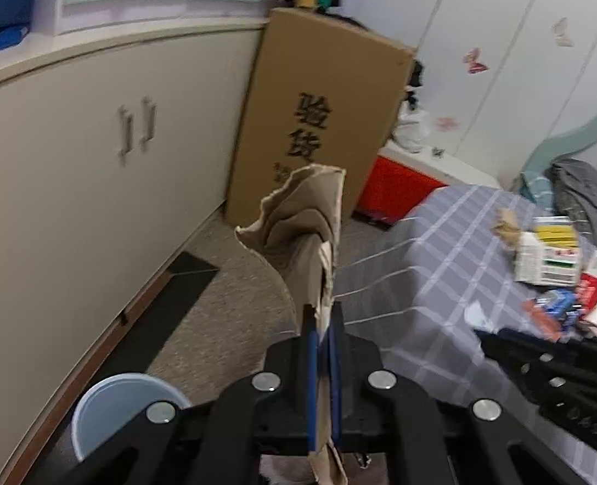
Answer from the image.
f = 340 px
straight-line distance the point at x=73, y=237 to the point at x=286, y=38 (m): 0.761
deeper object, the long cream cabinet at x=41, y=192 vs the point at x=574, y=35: point at x=574, y=35
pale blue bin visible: yep
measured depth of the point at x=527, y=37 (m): 1.081
